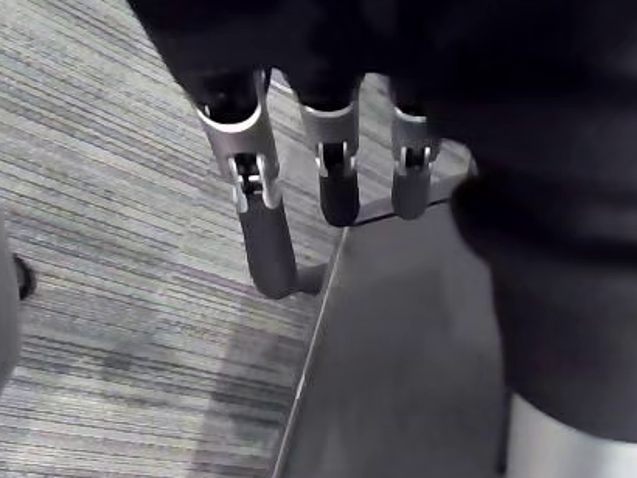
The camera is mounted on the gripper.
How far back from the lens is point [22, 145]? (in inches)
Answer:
Roughly 21.6 in.
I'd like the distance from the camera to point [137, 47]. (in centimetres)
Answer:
About 59.9 cm.
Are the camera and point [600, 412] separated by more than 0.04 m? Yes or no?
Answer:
Yes
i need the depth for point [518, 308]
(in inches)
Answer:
2.8 in from the camera.
